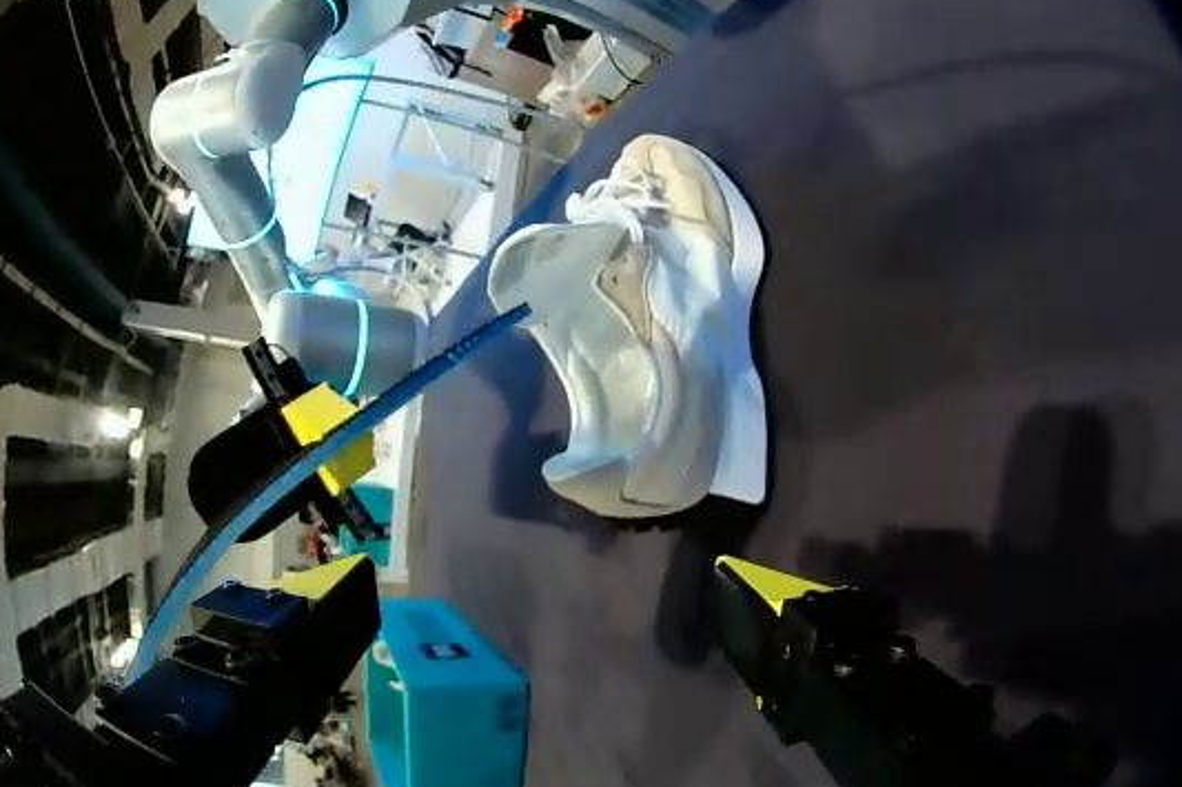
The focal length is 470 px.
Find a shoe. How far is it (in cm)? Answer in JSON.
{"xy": [650, 355], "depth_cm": 22.8}
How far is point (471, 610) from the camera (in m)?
0.627
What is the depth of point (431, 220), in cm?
382.9
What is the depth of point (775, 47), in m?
0.265
